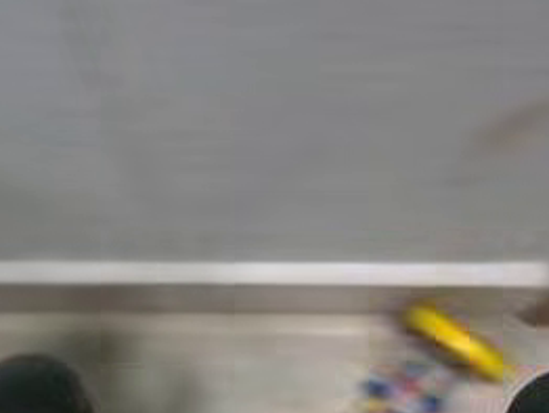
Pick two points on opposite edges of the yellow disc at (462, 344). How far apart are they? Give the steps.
True size: about 8.0 cm
Endpoints: (410, 311), (506, 373)
Size in the image = sqrt((506 - 410)^2 + (373 - 311)^2) = 114 px
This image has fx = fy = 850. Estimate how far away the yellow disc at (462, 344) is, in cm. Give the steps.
Distance = focal length * true size / size in the image = 850 * 8.0 / 114 = 59.6 cm
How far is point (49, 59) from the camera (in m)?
0.321
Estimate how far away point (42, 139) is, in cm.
39.0
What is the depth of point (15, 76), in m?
0.334
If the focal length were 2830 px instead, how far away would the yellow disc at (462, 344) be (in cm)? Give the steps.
Distance = focal length * true size / size in the image = 2830 * 8.0 / 114 = 198.6 cm
